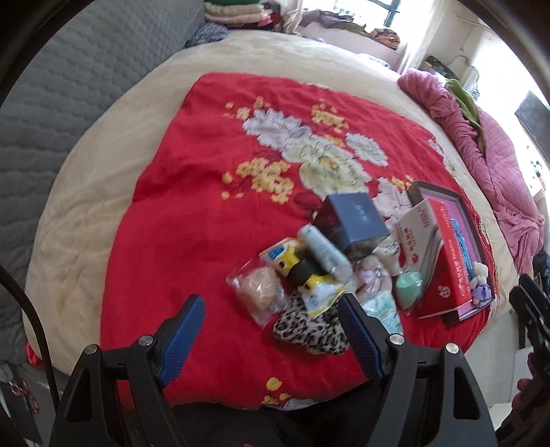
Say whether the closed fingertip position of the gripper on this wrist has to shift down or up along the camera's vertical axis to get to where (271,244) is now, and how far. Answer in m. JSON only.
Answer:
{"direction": "up", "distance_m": 0.029}

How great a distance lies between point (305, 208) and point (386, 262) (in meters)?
0.147

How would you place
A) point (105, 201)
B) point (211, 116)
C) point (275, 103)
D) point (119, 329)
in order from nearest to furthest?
point (119, 329) → point (105, 201) → point (211, 116) → point (275, 103)

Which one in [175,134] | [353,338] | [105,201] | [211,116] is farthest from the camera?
[211,116]

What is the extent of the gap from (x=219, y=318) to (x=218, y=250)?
3.25 inches

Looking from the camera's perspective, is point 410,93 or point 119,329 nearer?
point 119,329

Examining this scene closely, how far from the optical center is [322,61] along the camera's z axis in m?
0.741

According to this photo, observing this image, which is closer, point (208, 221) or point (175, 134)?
point (208, 221)

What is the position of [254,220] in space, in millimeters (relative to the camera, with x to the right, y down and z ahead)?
(-25, -26, 284)

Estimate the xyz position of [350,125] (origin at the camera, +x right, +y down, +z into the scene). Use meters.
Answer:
(0.197, -0.293, 0.454)

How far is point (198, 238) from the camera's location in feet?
0.833

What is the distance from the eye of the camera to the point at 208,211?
0.273 metres

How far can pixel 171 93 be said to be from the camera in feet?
1.365

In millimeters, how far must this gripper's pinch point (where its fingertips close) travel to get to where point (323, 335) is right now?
105

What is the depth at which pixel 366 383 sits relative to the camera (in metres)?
0.244

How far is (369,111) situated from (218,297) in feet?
2.103

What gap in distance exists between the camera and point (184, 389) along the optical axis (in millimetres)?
176

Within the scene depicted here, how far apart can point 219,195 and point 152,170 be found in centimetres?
12.2

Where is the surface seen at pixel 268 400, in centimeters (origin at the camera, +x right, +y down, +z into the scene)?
(-0.5, 19.3, 20.2)

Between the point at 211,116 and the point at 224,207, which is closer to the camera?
the point at 224,207

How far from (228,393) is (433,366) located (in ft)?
0.704

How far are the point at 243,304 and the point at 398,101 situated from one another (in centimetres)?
103.6

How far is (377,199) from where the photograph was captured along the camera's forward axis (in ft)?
1.156

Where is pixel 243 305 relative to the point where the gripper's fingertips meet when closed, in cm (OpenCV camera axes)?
(-3.4, 4.1, 10.6)

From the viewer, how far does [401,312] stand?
26.2 cm

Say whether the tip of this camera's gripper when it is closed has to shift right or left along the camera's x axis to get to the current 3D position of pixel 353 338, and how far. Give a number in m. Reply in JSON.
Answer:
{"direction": "right", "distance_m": 0.039}

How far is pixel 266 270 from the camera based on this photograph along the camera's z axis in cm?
23.6
